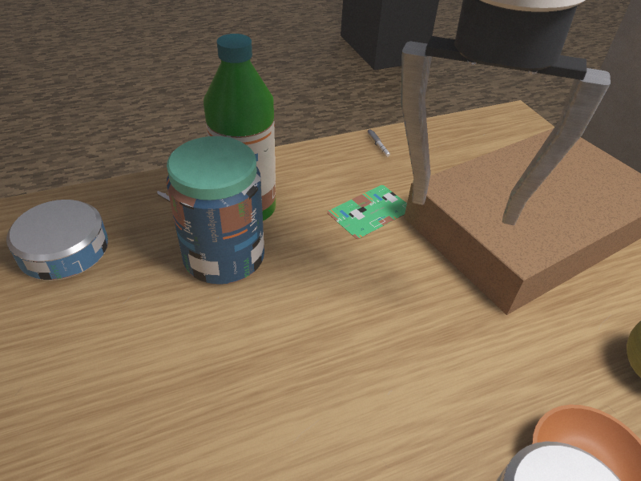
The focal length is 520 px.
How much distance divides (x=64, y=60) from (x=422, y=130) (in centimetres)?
265.8

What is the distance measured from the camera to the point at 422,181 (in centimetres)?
38.4

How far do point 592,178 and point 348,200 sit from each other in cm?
26.5

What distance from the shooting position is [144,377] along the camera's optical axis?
0.42 meters

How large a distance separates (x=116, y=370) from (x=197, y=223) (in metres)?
0.14

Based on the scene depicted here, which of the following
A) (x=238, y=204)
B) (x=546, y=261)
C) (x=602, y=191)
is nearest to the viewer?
(x=238, y=204)

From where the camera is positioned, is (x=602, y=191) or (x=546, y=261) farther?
(x=602, y=191)

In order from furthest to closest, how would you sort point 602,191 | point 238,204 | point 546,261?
point 602,191 > point 546,261 > point 238,204

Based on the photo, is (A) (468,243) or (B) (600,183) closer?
(A) (468,243)

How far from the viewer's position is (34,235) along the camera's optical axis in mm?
484

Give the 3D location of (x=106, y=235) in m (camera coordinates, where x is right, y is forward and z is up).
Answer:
(-0.216, 0.519, 0.005)

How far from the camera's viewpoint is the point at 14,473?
0.36m

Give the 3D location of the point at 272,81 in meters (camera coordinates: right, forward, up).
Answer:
(-0.227, 2.459, 0.759)

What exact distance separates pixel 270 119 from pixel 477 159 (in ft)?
0.79

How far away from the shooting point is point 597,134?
0.85 metres

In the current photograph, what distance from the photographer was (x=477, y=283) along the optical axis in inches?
19.88

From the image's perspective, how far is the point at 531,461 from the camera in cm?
26.4

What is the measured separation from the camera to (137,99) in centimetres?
229.2

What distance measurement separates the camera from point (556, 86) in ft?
8.36

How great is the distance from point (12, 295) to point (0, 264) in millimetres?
47

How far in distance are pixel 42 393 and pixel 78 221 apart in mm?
167

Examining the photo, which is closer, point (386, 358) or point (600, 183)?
point (386, 358)

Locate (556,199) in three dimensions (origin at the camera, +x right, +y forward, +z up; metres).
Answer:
(0.243, 0.530, 0.042)
